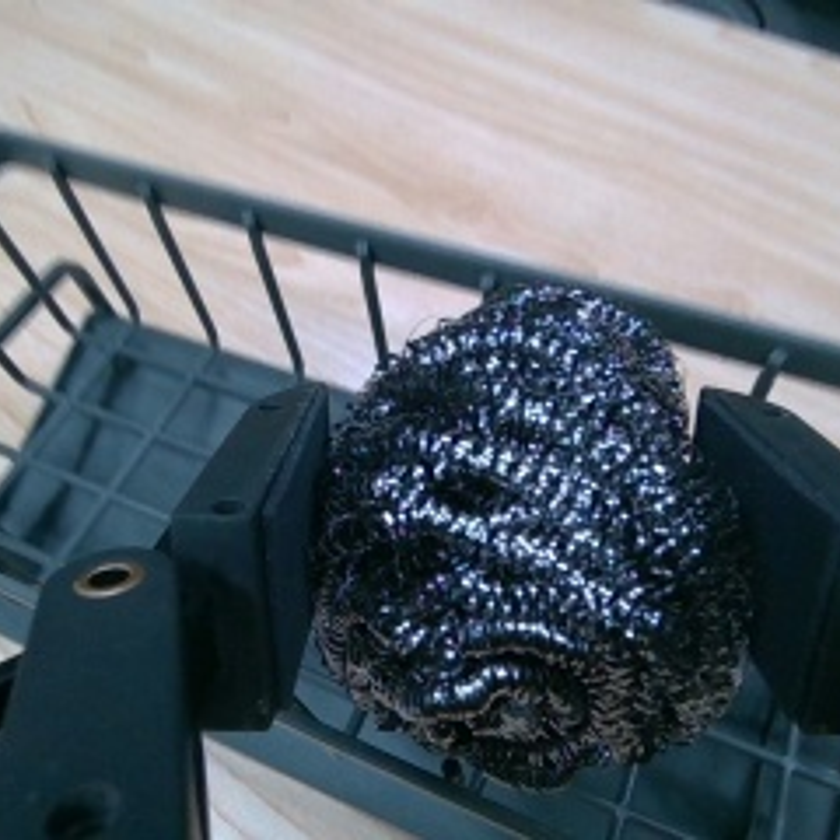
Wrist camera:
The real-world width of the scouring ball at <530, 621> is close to 4.9 cm.
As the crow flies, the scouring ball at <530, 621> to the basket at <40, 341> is 26.3 cm.
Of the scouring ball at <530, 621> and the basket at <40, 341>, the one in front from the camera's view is the scouring ball.
